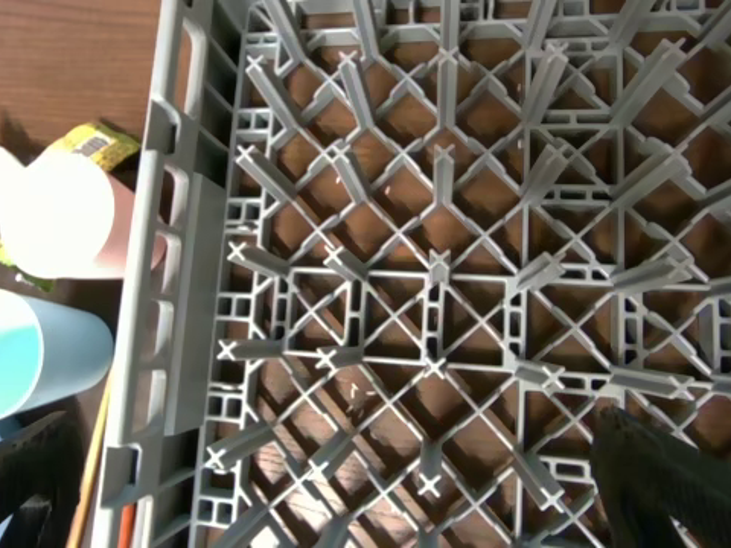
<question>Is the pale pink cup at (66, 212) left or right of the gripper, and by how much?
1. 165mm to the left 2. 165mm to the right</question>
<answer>1.</answer>
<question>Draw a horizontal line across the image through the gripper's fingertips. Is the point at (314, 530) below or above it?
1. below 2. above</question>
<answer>1.</answer>
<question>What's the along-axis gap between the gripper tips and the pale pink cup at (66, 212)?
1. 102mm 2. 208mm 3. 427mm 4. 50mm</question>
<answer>2.</answer>
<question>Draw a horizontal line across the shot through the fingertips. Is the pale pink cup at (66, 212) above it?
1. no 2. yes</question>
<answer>2.</answer>
